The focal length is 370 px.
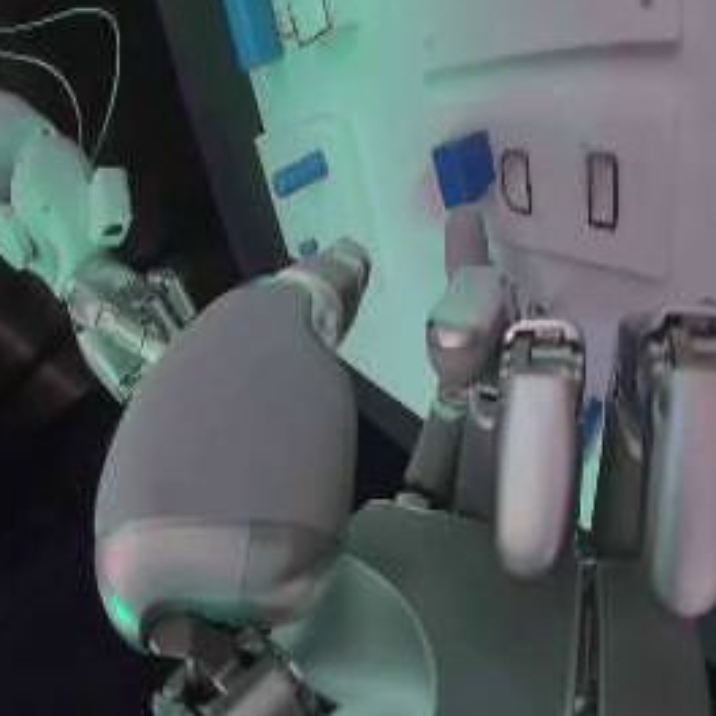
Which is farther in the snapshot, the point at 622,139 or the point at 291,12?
the point at 291,12

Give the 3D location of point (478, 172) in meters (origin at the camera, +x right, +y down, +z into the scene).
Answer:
(0.050, -0.061, 0.136)

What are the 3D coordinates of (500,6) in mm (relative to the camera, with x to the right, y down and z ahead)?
(52, -102, 101)

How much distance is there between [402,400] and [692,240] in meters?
0.28

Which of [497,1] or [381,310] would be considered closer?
[497,1]

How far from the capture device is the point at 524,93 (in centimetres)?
11.5

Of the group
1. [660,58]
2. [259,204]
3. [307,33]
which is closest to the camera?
[660,58]

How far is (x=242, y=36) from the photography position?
219mm

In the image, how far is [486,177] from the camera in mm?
140

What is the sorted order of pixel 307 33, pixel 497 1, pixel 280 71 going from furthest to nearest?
pixel 280 71
pixel 307 33
pixel 497 1

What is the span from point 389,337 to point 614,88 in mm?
239

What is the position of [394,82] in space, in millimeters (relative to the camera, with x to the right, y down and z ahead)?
(18, -115, 167)

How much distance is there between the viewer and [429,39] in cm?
13.3

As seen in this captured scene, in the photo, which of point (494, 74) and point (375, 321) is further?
point (375, 321)

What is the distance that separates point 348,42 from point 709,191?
191mm

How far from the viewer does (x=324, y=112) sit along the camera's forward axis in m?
0.23

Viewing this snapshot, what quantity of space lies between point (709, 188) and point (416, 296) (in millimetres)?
187

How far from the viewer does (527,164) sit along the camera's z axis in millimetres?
128

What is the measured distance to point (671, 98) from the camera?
7.5 centimetres

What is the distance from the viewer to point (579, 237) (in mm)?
124

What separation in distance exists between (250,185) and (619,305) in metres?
0.43

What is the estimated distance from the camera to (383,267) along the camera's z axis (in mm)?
264

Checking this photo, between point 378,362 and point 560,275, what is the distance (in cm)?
22.4
